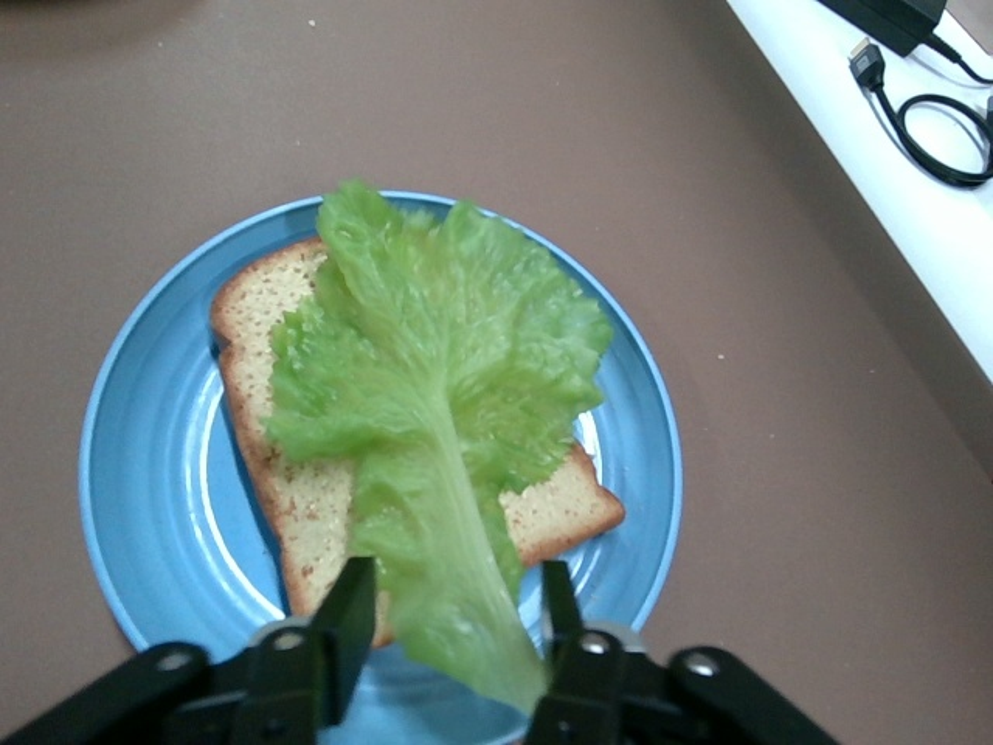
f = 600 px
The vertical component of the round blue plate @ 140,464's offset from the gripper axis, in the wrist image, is 1.1 in up.
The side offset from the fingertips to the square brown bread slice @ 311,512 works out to 1.9 in to the left.
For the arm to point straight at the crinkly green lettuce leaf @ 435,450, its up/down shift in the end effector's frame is 1.4 in up.
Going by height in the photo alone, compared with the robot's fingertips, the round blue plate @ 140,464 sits higher.
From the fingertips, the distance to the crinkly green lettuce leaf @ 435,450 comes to 1.6 in.
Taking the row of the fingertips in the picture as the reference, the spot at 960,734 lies below it.
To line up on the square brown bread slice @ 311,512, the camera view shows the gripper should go up.
